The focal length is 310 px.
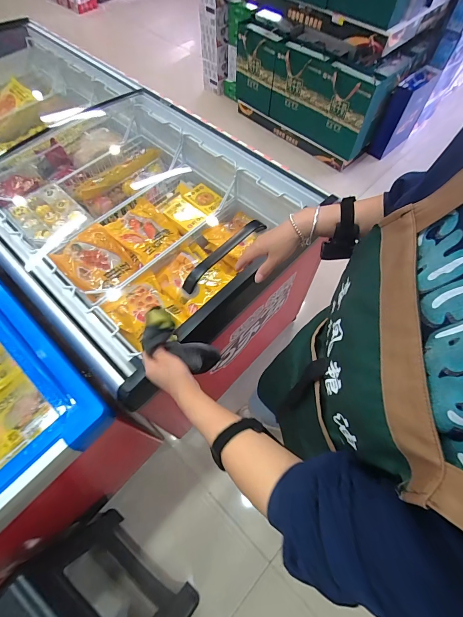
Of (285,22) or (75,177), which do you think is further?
(285,22)

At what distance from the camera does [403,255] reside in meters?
0.263

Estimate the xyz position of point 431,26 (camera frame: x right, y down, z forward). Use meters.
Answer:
(1.177, -1.663, 1.828)

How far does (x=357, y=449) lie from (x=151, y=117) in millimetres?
1306

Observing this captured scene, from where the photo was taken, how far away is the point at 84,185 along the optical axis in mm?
1099

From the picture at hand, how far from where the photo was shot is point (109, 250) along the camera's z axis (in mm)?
1034

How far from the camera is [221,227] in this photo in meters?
1.131

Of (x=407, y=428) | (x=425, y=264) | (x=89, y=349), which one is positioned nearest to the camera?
(x=407, y=428)

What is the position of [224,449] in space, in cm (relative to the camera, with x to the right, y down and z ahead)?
(-0.9, 18.8, 42.1)

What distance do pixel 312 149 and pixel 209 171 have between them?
1362 millimetres

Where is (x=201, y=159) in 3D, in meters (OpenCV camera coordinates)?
(-0.109, -0.547, 1.136)

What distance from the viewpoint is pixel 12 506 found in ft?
1.912

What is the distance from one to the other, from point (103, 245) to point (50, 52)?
1059mm

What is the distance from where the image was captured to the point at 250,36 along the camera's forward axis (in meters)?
2.055

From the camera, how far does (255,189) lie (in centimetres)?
104.0

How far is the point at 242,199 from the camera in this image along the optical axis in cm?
111.9

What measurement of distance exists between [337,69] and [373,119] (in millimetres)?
371

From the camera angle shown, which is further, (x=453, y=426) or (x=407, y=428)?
(x=407, y=428)

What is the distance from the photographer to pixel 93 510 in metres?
1.078

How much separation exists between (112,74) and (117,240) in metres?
0.694

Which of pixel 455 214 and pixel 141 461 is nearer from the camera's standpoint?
pixel 455 214

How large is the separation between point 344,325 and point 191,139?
104.9cm

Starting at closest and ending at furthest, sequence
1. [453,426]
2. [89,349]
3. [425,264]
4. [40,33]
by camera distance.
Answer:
1. [453,426]
2. [425,264]
3. [89,349]
4. [40,33]
